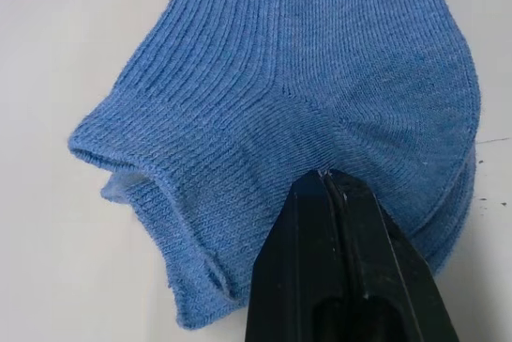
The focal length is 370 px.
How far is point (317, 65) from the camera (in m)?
0.109
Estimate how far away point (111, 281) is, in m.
0.106
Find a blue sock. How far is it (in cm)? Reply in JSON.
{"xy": [276, 71], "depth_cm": 10.9}
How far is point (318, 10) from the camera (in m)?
0.116
